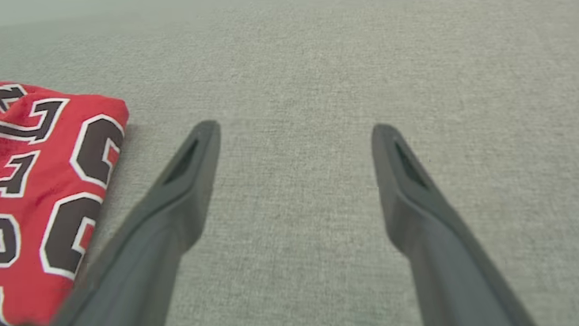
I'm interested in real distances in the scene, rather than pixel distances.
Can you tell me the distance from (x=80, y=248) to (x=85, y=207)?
0.066ft

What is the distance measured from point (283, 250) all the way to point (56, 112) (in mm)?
149

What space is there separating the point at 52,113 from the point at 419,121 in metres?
0.205

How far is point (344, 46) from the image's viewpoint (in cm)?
28.4

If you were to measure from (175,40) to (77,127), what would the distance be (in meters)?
0.160

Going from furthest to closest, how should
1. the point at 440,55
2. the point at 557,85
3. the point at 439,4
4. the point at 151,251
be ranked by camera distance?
the point at 439,4, the point at 440,55, the point at 557,85, the point at 151,251

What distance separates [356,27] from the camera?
0.307 m

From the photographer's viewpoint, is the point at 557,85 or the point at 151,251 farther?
the point at 557,85

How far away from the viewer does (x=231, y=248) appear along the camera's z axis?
183 millimetres

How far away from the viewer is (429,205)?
0.081 metres

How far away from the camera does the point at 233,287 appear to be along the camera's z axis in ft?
0.566

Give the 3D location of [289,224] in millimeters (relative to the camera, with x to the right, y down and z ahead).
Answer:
(0, 28, 185)

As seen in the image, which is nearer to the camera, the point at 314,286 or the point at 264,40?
the point at 314,286

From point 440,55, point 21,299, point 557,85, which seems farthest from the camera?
point 440,55

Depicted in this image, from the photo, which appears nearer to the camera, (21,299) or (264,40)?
(21,299)

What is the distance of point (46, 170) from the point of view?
198 mm

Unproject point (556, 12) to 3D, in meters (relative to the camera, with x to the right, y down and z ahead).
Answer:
(0.206, -0.115, 0.277)

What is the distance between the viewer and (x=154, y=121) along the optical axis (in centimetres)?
25.5

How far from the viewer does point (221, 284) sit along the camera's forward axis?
174 mm

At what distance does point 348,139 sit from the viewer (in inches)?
8.40

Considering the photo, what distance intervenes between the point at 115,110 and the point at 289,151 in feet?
0.350

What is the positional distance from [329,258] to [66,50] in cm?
34.7

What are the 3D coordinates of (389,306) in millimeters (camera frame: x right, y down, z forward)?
(39, 55, 156)
